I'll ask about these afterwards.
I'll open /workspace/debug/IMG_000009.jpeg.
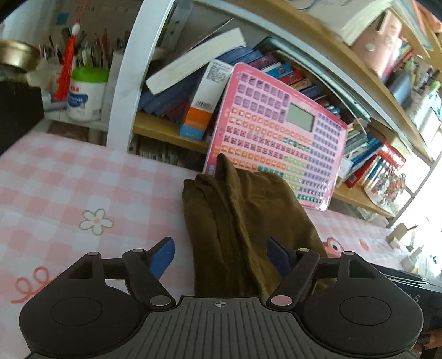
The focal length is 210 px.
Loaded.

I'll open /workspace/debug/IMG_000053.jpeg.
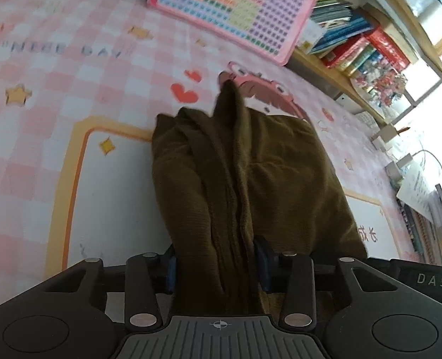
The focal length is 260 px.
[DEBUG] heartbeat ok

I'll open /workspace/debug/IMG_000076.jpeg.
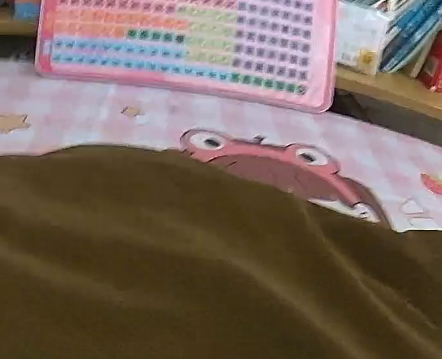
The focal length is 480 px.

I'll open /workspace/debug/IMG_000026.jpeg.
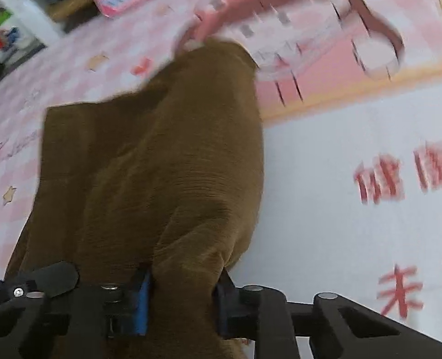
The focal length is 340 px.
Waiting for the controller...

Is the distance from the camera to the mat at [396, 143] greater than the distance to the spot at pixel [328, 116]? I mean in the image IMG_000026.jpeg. Nope.
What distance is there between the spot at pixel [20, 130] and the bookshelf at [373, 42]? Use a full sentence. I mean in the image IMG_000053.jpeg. The direct distance between the spot at pixel [20, 130] and the bookshelf at [373, 42] works out to 32.5 inches.
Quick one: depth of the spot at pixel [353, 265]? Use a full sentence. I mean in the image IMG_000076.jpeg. The z-distance from the camera to the spot at pixel [353, 265] is 11.1 inches.
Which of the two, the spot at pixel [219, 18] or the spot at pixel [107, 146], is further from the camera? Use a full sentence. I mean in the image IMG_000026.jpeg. Measured from the camera, the farther of the spot at pixel [219, 18] and the spot at pixel [107, 146] is the spot at pixel [219, 18].
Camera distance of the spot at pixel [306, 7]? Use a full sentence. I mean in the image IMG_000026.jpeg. Along the camera's viewing axis, the spot at pixel [306, 7] is 11.3 inches out.
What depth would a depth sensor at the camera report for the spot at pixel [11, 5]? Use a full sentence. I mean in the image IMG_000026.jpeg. The spot at pixel [11, 5] appears at a camera distance of 18.1 inches.
